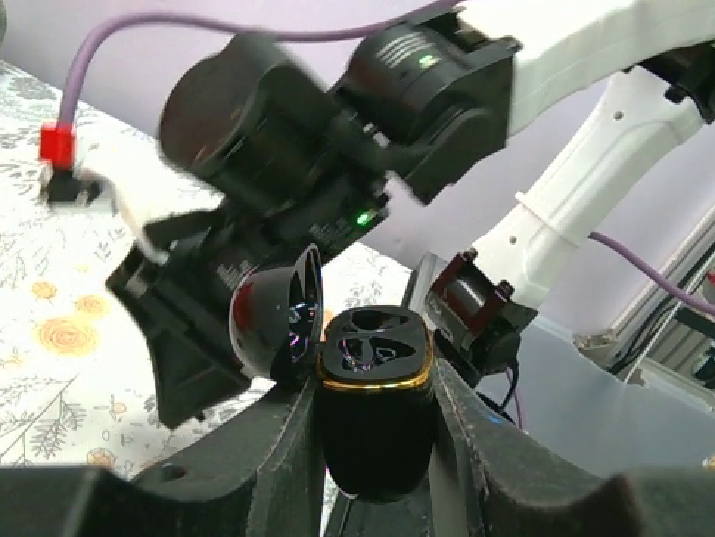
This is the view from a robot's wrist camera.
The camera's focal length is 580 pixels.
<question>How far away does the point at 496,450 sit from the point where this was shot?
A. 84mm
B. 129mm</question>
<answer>A</answer>
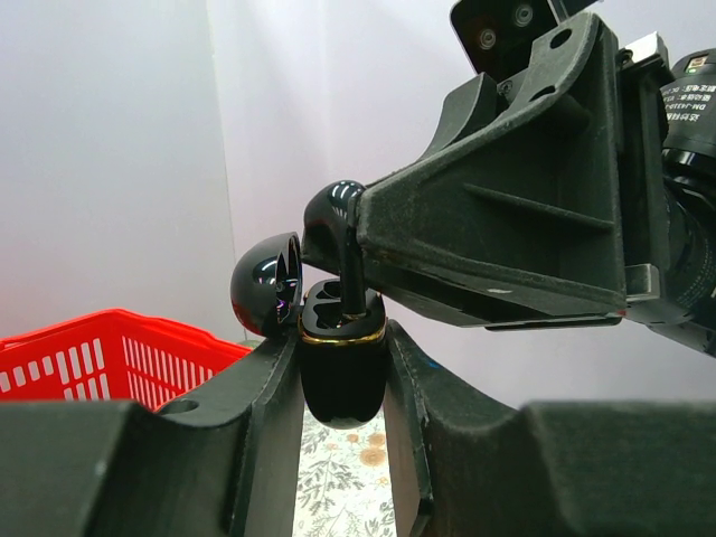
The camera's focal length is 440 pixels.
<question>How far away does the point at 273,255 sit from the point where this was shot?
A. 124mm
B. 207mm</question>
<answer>A</answer>
